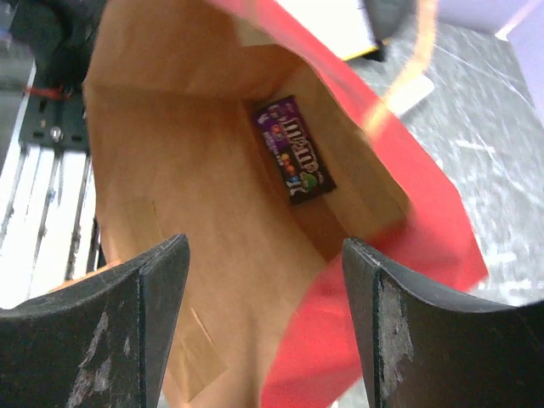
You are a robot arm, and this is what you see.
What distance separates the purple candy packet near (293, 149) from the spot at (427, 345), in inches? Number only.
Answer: 14.2
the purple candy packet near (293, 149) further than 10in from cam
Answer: Yep.
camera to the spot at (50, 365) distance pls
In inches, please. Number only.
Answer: 2.4
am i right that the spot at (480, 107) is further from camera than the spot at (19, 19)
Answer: Yep.
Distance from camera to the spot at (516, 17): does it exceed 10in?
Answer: Yep.
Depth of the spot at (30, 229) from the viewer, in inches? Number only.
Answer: 12.4
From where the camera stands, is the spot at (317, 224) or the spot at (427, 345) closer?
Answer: spot at (427, 345)
